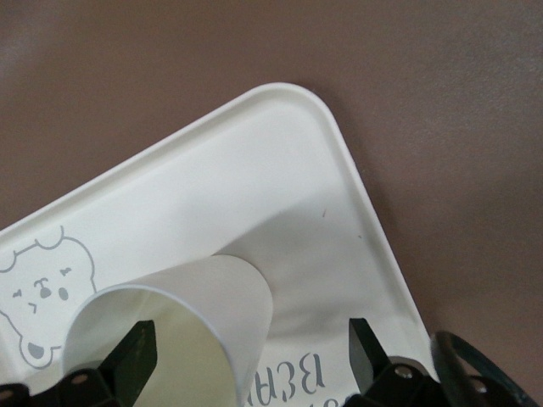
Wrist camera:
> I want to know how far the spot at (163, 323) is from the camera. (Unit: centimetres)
I'd estimate 17.8 cm.
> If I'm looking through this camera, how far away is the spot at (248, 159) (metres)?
The depth is 0.188 m.
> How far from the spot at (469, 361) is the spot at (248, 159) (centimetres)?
It comes to 14.1 cm.
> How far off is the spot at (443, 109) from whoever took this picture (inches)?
Its depth is about 6.4 in.
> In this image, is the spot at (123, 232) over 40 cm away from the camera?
No
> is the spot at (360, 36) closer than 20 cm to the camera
Yes
